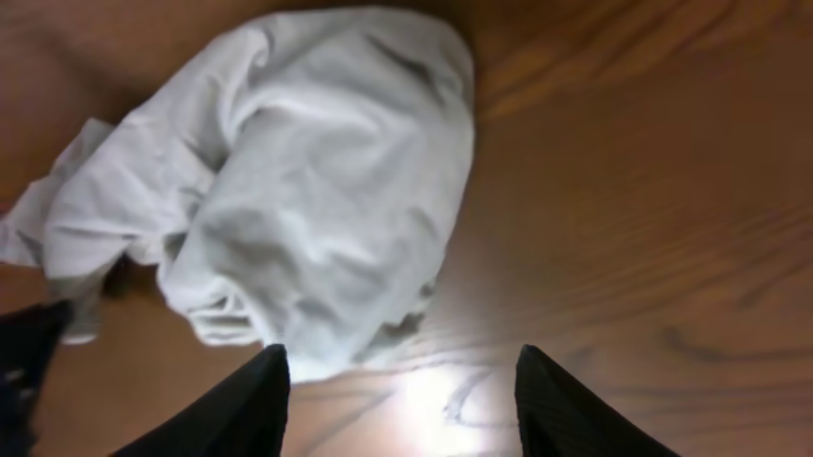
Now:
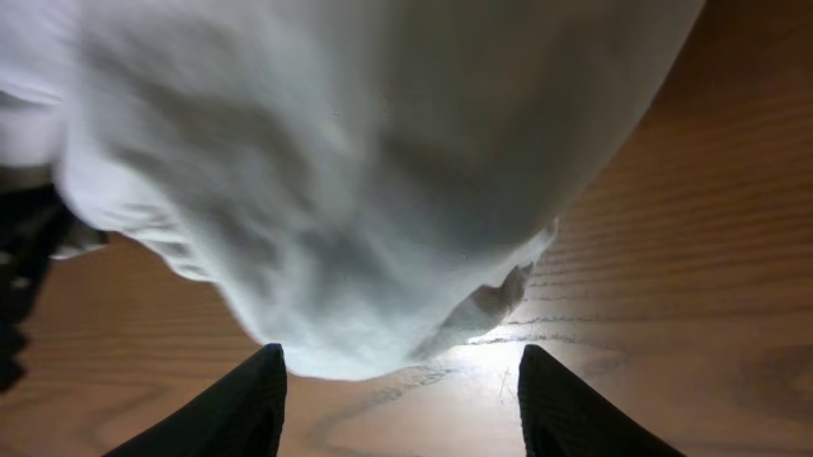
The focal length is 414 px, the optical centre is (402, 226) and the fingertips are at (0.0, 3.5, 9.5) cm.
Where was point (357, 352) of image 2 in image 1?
[324, 360]
